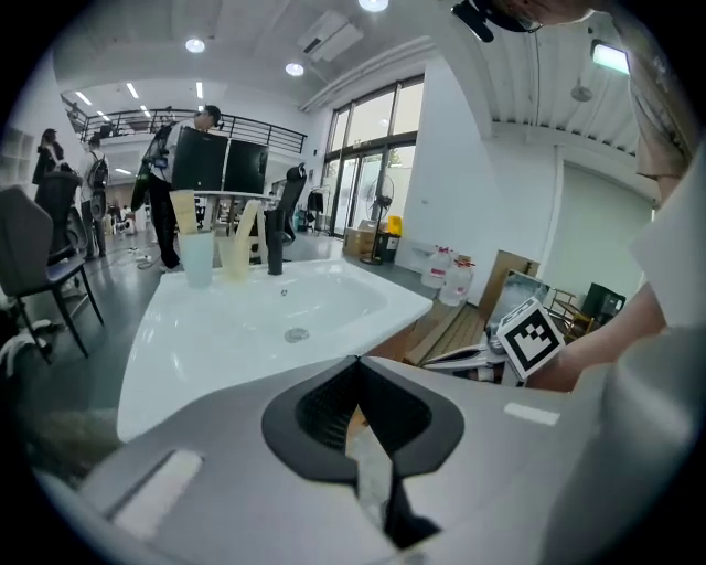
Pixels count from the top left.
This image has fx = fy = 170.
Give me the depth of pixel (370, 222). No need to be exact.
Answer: 338 centimeters.
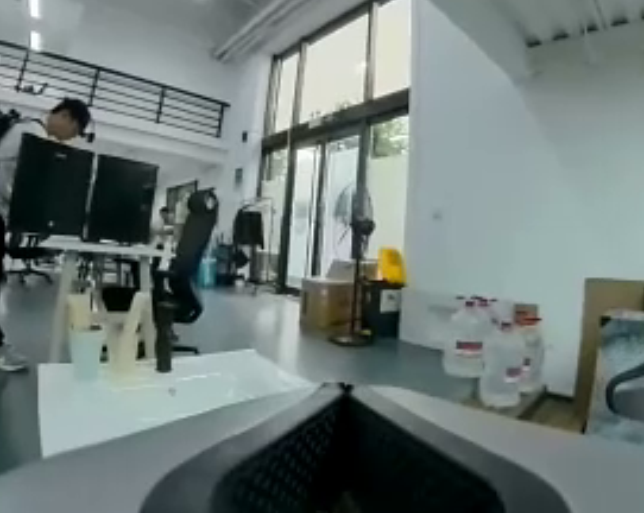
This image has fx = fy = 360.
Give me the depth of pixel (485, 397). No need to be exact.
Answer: 206 centimeters.
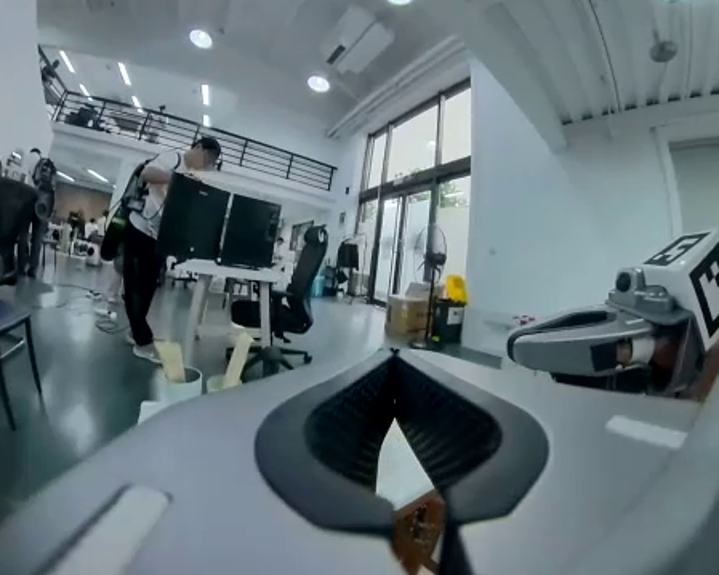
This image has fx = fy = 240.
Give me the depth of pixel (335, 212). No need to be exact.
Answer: 644 centimeters.
